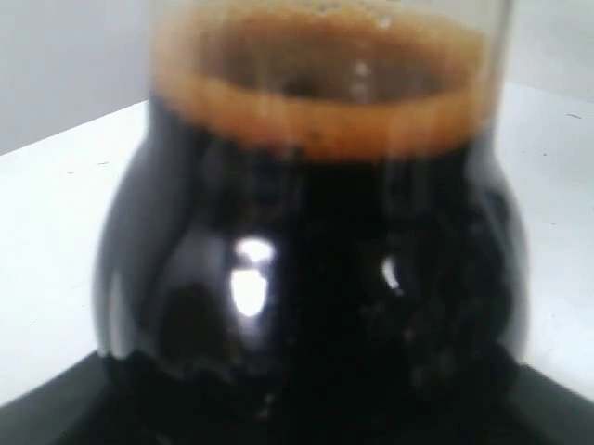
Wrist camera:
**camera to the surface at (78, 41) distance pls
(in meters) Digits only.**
0.416

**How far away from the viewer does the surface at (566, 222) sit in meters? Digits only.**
0.343

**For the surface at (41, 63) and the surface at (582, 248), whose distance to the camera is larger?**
surface at (41, 63)

